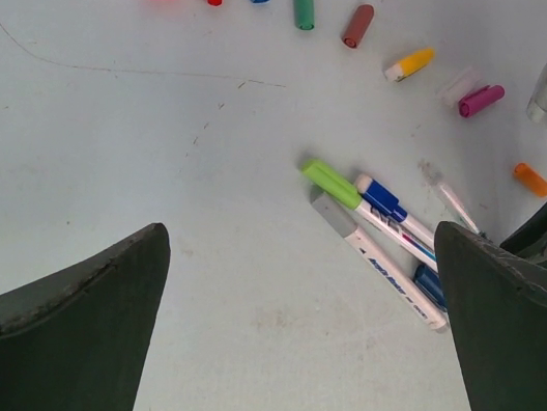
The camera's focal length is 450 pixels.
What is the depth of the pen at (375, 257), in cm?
29.0
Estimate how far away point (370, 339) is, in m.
0.278
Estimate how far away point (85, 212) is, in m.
0.233
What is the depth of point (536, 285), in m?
0.091
